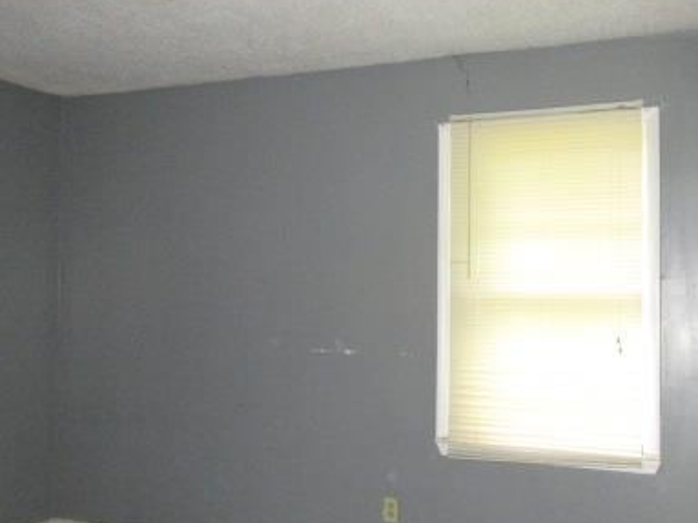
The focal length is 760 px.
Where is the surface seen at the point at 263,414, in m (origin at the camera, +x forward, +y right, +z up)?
(3.68, -0.42, -0.74)

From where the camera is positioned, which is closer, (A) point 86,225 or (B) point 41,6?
(B) point 41,6

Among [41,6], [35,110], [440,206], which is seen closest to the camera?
[41,6]

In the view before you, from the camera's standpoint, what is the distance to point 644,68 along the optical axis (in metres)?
3.13

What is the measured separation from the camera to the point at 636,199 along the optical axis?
122 inches

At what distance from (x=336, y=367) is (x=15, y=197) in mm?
1916

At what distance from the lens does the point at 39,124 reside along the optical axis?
4.08 m

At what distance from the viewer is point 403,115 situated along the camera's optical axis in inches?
137

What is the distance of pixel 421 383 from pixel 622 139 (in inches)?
52.1

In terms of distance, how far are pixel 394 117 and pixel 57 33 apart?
4.90 feet

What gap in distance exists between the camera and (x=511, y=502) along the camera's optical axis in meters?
3.23

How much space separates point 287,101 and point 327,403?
147 cm

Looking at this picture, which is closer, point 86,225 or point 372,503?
point 372,503

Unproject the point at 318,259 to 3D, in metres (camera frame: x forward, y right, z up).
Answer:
(3.62, -0.15, 0.01)

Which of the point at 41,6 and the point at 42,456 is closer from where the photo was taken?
the point at 41,6

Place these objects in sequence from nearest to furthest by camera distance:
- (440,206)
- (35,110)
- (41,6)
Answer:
(41,6) < (440,206) < (35,110)

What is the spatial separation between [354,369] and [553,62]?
5.23 ft

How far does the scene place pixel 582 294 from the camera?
10.3 feet

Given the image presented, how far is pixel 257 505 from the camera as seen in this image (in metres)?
3.66

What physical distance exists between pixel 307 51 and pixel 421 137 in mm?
635

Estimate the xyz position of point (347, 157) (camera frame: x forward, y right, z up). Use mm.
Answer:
(3580, -11, 487)

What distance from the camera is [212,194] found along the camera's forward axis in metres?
3.86

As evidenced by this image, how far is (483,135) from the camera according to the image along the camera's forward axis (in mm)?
3343
